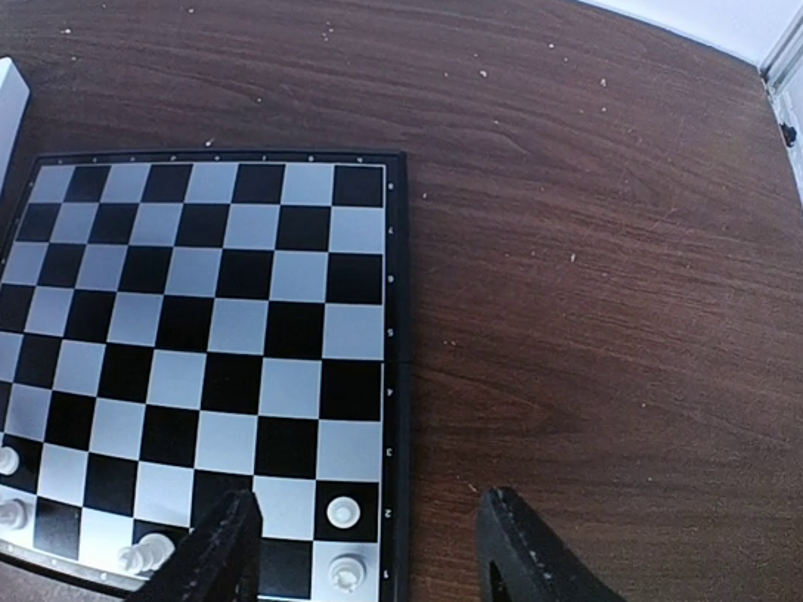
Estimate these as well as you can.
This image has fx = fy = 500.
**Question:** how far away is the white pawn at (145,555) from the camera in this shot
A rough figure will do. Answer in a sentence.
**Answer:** Looking through the camera, the white pawn at (145,555) is about 19 cm away.

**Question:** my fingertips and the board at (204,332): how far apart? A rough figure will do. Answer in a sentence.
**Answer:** The Euclidean distance from the gripper fingertips to the board is 19 cm.

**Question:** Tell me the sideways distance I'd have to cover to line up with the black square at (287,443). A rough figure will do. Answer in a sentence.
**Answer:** To line the gripper up with the black square at (287,443), it needs to move 4 cm left.

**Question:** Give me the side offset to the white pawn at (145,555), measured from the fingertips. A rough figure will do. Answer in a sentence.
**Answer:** The off-center distance of the white pawn at (145,555) from the gripper centerline is 10 cm left.

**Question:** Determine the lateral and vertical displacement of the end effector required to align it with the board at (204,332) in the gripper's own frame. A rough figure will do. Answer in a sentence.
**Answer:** The alignment correction needed for the board at (204,332) in gripper coordinates is 9 cm left and 6 cm down.

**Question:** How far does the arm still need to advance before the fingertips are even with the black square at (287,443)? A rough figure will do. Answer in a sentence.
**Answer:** The along-axis distance from the fingertips to the black square at (287,443) works out to 12 cm.

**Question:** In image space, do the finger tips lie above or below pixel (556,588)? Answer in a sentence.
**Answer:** The finger tips appear above pixel (556,588) in the shot.

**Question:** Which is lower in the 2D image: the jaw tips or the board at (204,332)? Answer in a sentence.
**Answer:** In the 2D image, the jaw tips appear lower than the board at (204,332).

